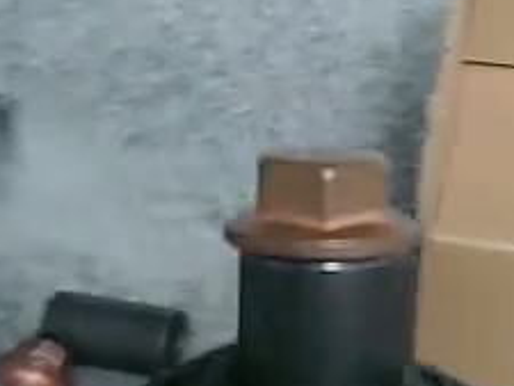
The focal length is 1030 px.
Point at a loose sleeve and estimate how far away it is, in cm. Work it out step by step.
Position in the image: (115, 327)
Edge pixels: (40, 322), (182, 346)
Size in pixels = √((182 - 40)² + (346 - 322)²) = 144 px
Actual size ≈ 3.6 cm
Depth = focal length × actual size / size in pixels = 1030 × 3.6 / 144 = 25.8 cm
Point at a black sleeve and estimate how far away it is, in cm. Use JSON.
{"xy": [327, 357], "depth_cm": 10.3}
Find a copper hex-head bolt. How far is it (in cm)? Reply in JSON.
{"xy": [327, 202], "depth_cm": 10.1}
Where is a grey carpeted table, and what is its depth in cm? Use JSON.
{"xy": [71, 46], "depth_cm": 38.5}
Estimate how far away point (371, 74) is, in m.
0.37
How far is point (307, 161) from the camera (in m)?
0.10
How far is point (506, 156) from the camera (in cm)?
32.8
